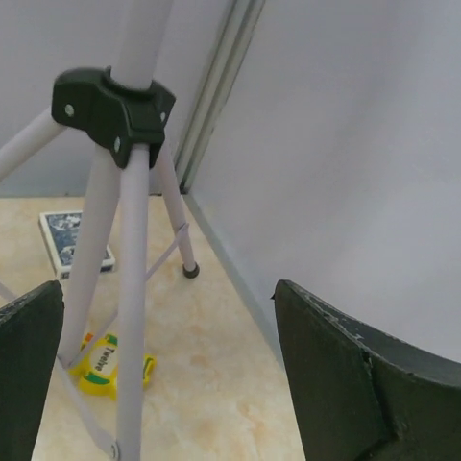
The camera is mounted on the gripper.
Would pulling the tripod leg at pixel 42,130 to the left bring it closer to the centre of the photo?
no
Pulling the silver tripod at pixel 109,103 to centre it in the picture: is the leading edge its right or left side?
right
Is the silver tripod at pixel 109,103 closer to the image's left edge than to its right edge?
yes
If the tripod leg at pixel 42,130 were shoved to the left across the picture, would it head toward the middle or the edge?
the edge
